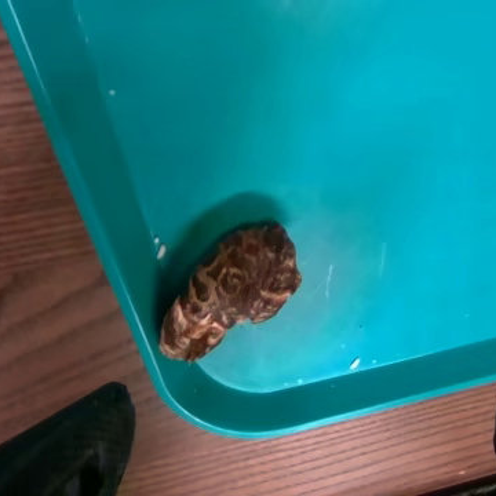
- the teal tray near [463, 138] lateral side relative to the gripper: Right
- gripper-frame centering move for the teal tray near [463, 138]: Right by 60 millimetres and up by 33 millimetres
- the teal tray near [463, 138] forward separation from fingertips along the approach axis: 111 millimetres
